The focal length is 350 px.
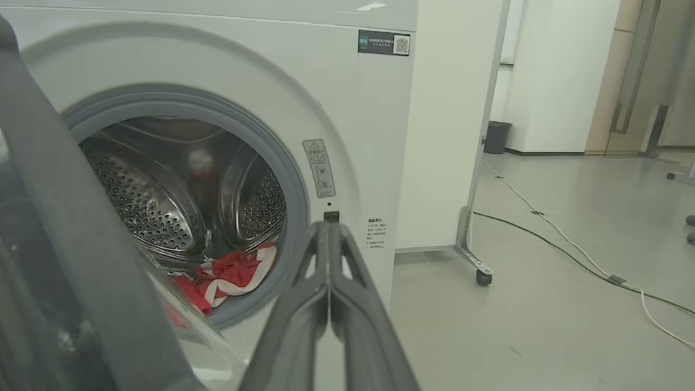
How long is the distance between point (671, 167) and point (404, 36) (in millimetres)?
4190

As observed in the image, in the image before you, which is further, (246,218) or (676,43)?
(676,43)

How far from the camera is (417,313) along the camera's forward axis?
1010mm

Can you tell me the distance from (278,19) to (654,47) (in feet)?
13.872

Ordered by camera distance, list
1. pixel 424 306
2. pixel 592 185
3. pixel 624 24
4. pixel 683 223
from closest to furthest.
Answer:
1. pixel 424 306
2. pixel 683 223
3. pixel 592 185
4. pixel 624 24

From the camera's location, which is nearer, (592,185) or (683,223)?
(683,223)

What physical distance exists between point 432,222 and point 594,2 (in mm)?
2944

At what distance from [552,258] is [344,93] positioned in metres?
1.331

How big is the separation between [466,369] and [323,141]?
69.4cm

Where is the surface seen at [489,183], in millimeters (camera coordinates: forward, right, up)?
(2304, 923, 73)

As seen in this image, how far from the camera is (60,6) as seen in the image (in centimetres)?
29.7

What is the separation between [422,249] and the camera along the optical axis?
1254 millimetres

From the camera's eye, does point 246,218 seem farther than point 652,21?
No

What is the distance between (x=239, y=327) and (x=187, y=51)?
34.8 centimetres

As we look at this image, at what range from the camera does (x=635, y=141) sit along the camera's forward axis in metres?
3.513

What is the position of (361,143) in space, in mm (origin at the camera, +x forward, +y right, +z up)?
(421, 17, 62)

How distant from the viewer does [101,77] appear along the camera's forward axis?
1.102ft

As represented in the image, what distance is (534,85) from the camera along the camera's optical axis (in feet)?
9.809

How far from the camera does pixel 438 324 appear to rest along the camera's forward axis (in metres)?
0.973

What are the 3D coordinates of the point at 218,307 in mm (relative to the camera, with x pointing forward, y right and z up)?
(475, -177, -155)

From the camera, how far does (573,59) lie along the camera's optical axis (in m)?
3.011

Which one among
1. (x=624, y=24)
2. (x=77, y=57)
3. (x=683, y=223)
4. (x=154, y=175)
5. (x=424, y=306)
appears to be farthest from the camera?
(x=624, y=24)

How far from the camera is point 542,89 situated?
3.023m
